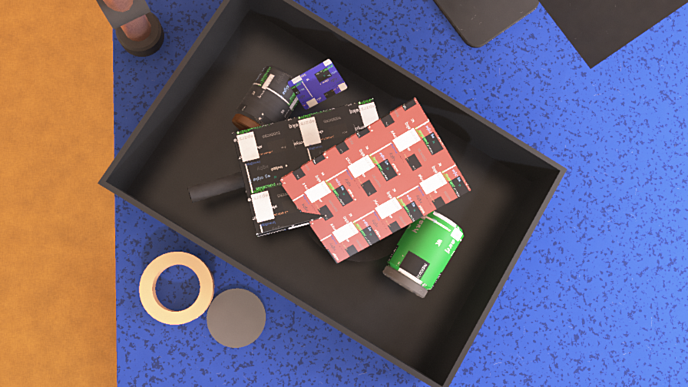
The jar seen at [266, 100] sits 99.3 centimeters from the camera.
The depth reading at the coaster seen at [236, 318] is 101.8 centimeters.
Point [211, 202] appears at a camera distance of 104.1 centimeters.
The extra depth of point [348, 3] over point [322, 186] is 19.2 centimeters.
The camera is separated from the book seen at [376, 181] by 91.3 centimeters.
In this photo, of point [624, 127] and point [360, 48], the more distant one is point [624, 127].
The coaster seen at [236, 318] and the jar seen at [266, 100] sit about 35.9 centimeters from each other.
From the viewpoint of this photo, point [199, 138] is 105.3 centimeters away.
